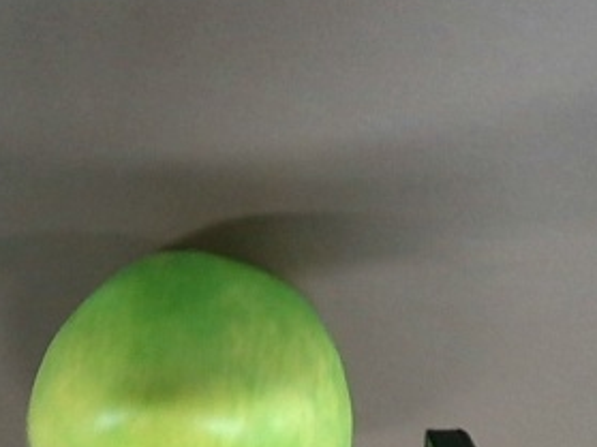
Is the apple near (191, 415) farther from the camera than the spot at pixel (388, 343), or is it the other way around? spot at pixel (388, 343)
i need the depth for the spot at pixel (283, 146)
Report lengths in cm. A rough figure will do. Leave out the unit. 22
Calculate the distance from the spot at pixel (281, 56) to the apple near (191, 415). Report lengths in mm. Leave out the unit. 90
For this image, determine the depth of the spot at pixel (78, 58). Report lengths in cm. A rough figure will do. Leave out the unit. 21
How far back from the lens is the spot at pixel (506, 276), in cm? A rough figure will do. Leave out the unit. 25
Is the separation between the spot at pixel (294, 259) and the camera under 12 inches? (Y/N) Y
